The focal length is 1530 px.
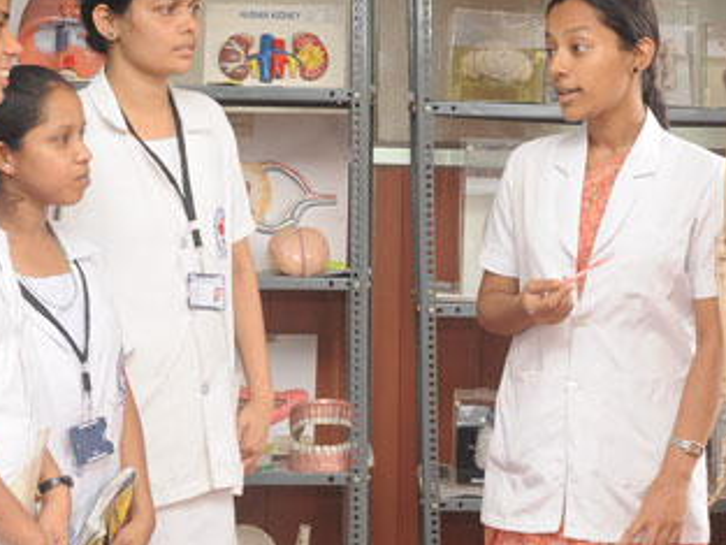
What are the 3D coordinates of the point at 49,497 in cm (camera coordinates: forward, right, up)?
(234, -47, -34)

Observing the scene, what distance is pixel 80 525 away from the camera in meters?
2.41

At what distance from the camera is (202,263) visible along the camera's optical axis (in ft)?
9.42

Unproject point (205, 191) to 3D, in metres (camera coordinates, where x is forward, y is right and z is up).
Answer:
(2.93, -0.30, 0.15)

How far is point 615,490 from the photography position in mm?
2632

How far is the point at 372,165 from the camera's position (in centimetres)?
413

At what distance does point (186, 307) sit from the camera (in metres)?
2.84

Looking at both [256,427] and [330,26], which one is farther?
[330,26]

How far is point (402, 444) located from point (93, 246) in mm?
1781

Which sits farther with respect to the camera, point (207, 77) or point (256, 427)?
point (207, 77)

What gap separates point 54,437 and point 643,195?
108cm

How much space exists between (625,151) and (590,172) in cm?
7

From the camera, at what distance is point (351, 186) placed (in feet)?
12.5

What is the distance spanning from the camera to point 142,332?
9.21 ft

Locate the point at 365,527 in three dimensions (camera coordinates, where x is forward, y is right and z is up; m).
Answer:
(3.83, 0.01, -0.64)

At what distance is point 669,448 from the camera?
2.63m

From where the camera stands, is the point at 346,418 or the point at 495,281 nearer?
the point at 495,281

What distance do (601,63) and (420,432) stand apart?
143 centimetres

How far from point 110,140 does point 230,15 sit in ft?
3.86

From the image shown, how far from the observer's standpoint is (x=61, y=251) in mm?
2579

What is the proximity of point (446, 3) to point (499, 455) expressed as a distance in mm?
1821
